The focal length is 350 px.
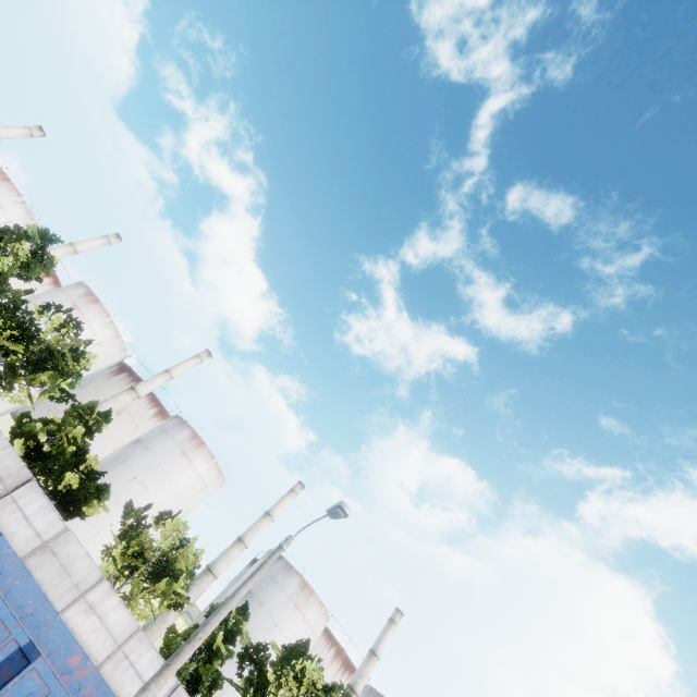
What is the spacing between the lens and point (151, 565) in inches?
847

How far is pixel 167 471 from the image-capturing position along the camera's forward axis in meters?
44.8

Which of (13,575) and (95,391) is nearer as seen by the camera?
(13,575)

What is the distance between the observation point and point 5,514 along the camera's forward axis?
15.7 meters

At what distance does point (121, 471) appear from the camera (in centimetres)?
4309

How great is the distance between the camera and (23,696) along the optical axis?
9680 millimetres

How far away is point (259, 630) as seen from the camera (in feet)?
141

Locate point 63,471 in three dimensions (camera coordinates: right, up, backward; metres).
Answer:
(-16.78, -7.22, -20.53)

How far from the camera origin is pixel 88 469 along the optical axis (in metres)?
21.7

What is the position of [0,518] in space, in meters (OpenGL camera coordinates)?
(-15.55, -7.62, -15.58)

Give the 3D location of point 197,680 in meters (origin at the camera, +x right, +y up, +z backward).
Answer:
(-8.74, -19.22, -20.20)

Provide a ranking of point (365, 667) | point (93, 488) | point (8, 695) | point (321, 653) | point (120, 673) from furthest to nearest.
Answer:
point (321, 653) > point (365, 667) > point (93, 488) > point (120, 673) > point (8, 695)

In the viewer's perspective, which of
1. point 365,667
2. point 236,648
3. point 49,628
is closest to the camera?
point 49,628

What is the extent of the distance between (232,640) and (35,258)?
28076 mm

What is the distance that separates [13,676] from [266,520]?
42657 mm

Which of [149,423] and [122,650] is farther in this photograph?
[149,423]

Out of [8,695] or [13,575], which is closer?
[8,695]

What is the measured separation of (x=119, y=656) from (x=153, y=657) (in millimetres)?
1423

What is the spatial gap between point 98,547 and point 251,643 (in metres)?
27.9

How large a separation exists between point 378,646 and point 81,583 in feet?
158

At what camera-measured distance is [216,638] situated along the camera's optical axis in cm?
2231

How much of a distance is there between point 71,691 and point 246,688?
15897 mm

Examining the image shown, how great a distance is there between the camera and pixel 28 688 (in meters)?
9.78
